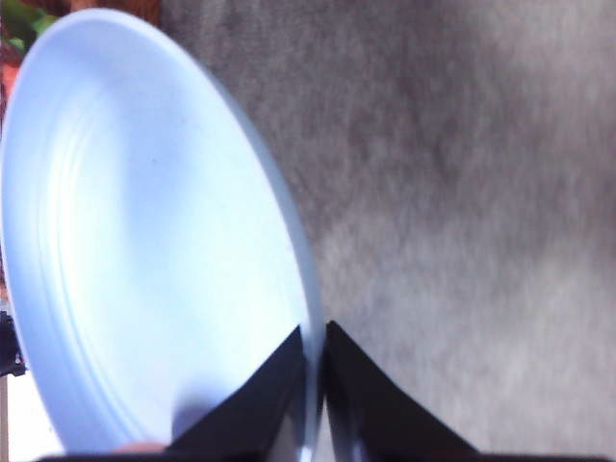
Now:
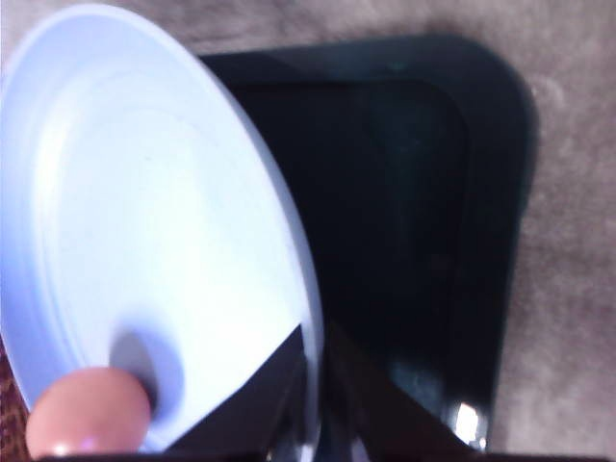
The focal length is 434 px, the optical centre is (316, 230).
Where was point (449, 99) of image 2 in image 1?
out of view
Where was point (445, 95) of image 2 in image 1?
out of view
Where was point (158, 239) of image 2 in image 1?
out of view
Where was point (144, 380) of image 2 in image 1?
out of view
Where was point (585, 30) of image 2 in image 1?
out of view
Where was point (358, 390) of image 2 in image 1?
on the gripper
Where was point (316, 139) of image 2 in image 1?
out of view
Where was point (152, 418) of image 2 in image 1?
out of view
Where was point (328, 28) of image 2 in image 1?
out of view
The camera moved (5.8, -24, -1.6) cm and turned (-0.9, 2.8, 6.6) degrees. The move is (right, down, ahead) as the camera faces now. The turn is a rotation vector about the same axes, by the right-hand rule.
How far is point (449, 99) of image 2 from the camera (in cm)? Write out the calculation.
Match in image 1: out of view, so can't triangulate
Estimated depth: about 9.8 cm
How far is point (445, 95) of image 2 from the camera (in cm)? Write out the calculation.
Match in image 1: out of view, so can't triangulate
Estimated depth: about 9.8 cm
